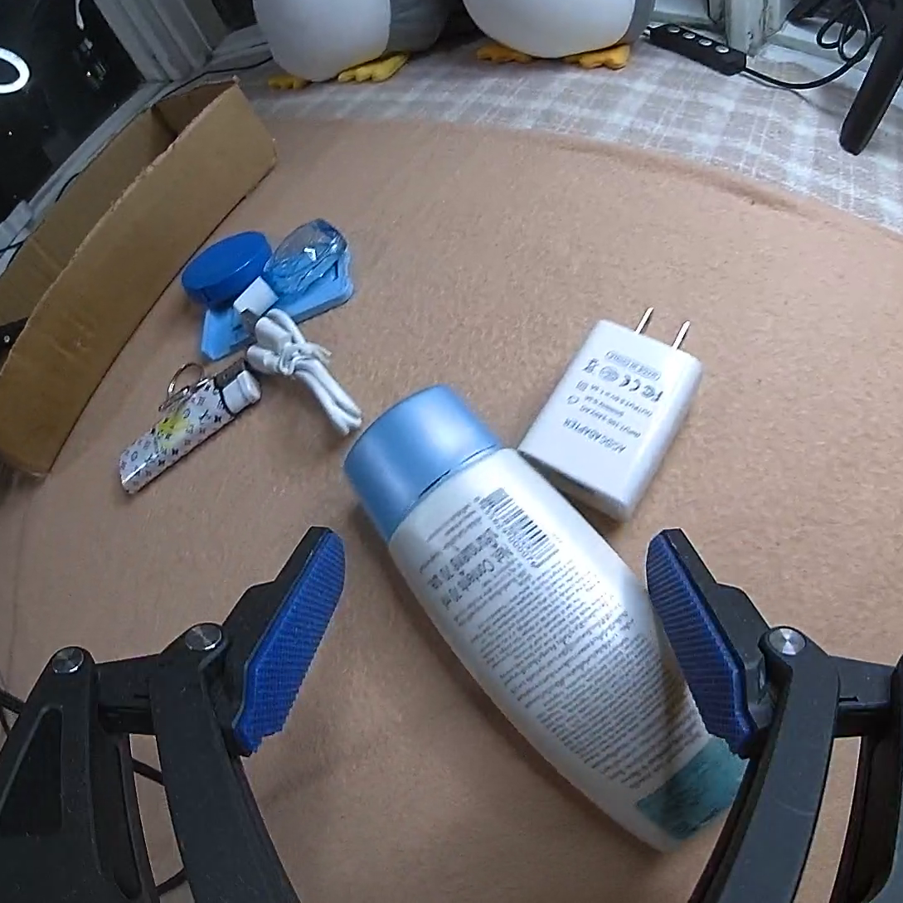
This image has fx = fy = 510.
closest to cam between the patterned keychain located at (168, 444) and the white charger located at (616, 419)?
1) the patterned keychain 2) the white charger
2)
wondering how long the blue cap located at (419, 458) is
4 centimetres
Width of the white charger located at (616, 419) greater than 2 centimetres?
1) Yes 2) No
1)
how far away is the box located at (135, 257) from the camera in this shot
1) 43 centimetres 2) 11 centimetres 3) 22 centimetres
3)
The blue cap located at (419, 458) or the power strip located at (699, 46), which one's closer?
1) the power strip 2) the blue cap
2)
